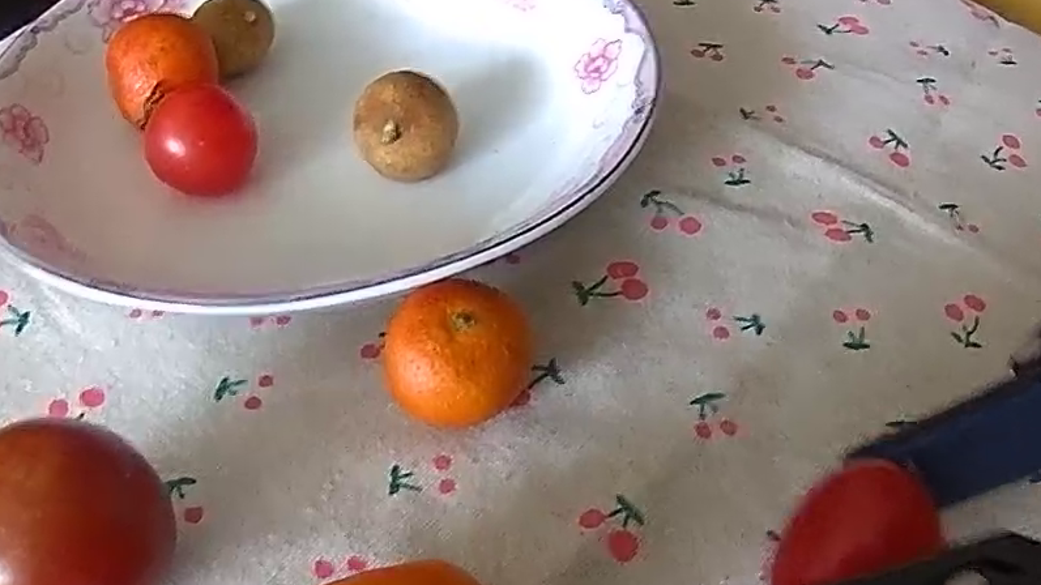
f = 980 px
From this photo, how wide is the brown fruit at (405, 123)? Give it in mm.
~26 mm
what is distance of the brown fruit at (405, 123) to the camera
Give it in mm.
~231 mm
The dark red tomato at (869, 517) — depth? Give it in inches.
~5.9 in
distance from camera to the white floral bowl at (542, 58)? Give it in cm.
~26.3 cm
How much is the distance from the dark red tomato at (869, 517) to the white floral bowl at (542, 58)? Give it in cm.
~17.0 cm
